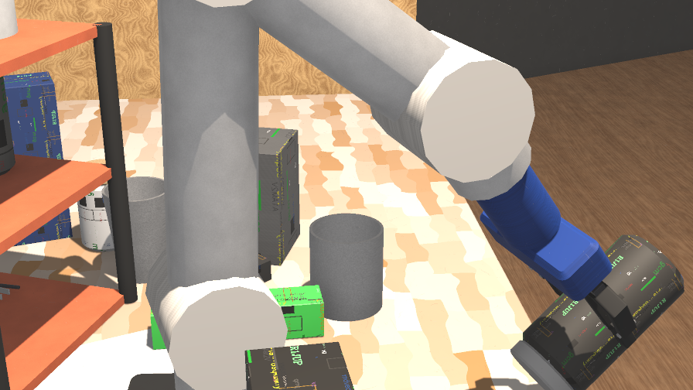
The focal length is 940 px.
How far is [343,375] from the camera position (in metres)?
0.566

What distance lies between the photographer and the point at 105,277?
1.139 meters

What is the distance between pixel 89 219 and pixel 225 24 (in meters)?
0.668

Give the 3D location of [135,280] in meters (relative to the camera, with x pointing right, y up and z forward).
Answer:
(-0.241, -0.098, 1.077)

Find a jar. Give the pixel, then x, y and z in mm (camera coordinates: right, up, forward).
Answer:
[579,333], at (196, -116, 791)

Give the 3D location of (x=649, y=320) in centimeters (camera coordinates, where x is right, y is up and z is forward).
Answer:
(25.9, -10.7, 80.3)

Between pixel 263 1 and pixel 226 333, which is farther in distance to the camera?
pixel 226 333

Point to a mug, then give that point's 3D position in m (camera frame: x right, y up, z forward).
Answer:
(347, 265), at (0.001, -0.076, 1.015)

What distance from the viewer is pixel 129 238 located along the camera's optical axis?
1051mm

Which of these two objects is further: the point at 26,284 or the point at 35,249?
the point at 35,249

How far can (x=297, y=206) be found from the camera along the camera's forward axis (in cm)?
122.7

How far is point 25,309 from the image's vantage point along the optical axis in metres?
1.043

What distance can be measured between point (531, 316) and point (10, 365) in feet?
5.385

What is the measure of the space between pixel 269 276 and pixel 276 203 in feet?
0.289

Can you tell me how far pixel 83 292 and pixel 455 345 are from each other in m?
0.427

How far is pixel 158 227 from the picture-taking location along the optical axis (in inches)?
43.34

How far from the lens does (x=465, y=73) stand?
59.6cm

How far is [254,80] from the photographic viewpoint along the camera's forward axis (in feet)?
2.008

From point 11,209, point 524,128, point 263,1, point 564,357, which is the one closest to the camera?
point 263,1
